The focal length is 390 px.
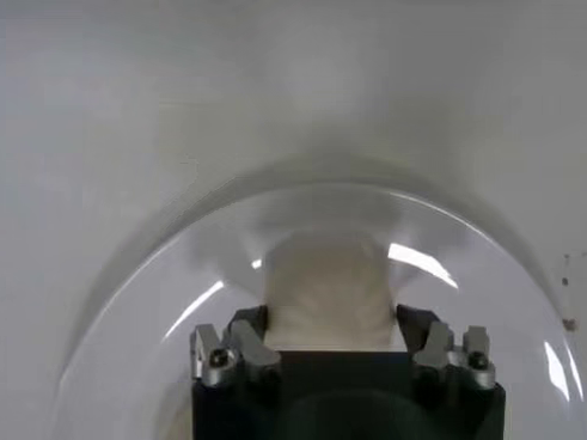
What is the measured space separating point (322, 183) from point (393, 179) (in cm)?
4.8

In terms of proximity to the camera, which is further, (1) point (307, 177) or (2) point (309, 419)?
(1) point (307, 177)

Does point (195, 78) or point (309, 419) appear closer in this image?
point (309, 419)

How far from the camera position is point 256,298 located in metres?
0.241

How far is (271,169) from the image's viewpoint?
249mm

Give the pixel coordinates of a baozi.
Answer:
[330, 293]

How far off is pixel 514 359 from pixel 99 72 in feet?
1.055

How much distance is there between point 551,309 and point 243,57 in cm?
25.7

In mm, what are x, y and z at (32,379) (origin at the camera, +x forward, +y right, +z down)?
(237, -153, 94)

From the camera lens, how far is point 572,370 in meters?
0.244

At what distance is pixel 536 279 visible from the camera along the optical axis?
0.254 metres

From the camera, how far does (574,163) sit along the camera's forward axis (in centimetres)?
25.9

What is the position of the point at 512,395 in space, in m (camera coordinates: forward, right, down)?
(0.247, 0.144, 0.115)

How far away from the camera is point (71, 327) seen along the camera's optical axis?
239mm

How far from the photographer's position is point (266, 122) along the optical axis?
0.820 ft

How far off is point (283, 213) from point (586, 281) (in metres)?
0.214

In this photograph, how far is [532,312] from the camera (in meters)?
0.246
